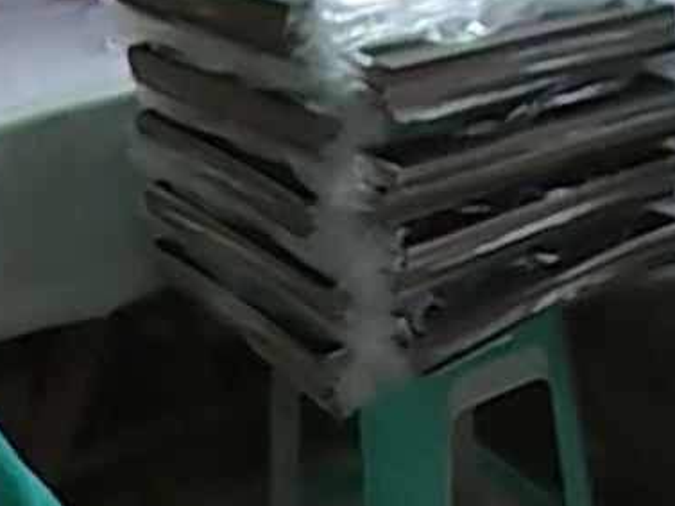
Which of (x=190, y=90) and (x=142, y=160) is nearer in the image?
(x=190, y=90)

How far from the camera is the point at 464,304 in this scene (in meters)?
1.13

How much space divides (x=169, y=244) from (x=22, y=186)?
283mm

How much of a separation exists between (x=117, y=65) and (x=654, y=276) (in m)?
0.74

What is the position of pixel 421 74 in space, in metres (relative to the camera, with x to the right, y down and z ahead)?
(0.077, -0.164, 1.086)

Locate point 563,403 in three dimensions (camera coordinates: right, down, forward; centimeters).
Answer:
(29.2, 19.5, 150.6)

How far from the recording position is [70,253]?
1495mm

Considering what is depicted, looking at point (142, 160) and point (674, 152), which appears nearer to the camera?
point (674, 152)

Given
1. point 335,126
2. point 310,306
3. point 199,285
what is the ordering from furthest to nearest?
point 199,285 → point 310,306 → point 335,126

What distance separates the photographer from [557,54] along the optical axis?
1.09m

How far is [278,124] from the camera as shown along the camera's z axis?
112.4 cm

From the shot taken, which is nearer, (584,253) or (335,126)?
(335,126)

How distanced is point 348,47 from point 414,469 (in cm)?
46.9

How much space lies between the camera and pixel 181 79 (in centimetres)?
126.0

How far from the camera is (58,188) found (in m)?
1.50

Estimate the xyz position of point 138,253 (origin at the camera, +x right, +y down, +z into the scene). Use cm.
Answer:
(-23.4, 0.0, 141.3)

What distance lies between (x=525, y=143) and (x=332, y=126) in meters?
0.20

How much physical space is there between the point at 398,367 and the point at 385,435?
132 mm

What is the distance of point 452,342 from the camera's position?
113.1 centimetres

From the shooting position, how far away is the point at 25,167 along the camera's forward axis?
153.8 centimetres

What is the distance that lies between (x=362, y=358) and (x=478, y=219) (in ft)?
0.59

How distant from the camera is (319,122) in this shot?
42.02 inches

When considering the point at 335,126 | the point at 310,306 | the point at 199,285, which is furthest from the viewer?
the point at 199,285
